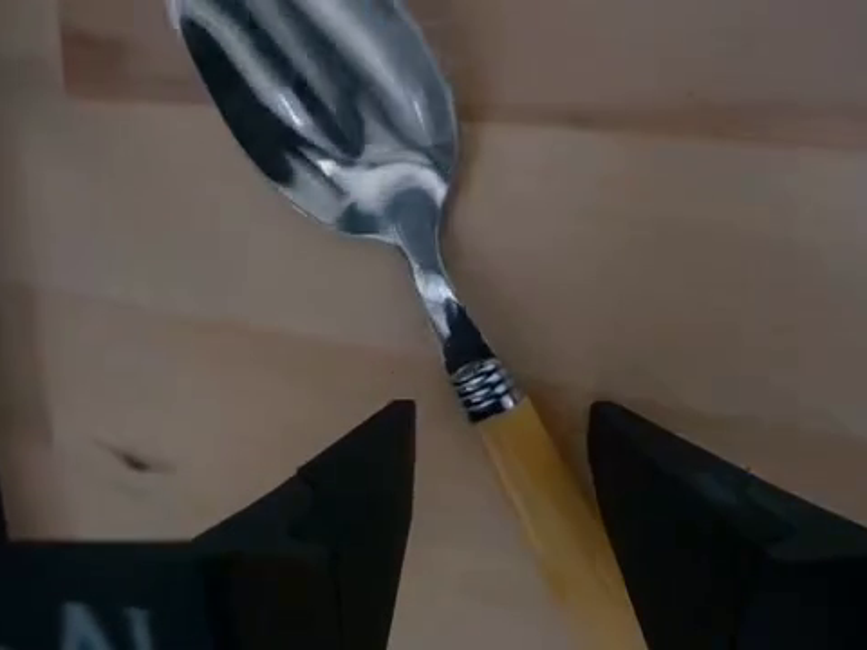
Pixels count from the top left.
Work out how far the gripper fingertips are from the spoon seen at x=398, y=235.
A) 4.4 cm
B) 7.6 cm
A
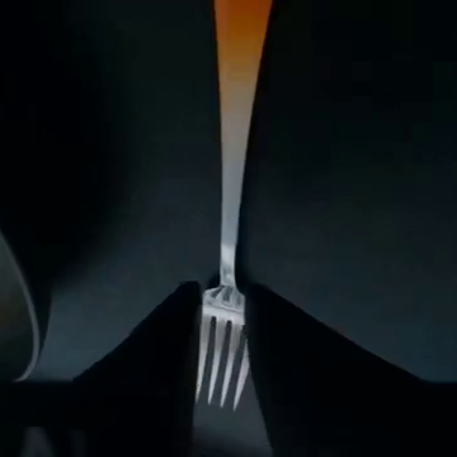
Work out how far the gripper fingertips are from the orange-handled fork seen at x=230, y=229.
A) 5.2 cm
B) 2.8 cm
B
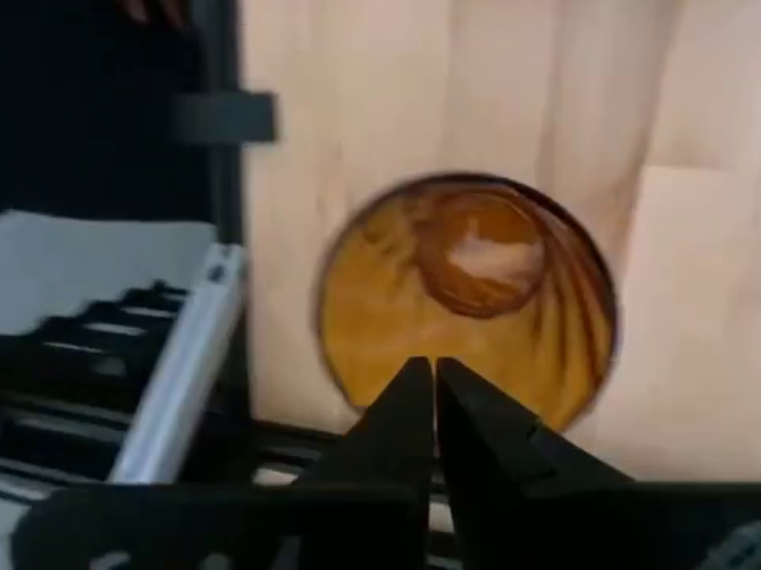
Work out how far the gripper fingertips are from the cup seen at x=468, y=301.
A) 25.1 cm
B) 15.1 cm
B
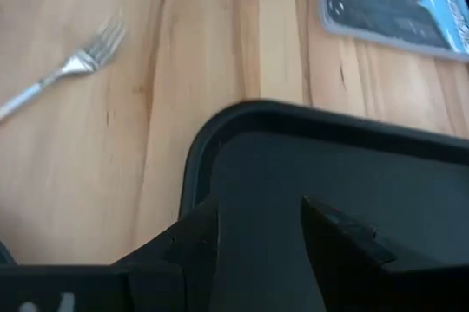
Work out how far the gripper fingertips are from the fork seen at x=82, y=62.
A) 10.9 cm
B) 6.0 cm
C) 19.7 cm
C
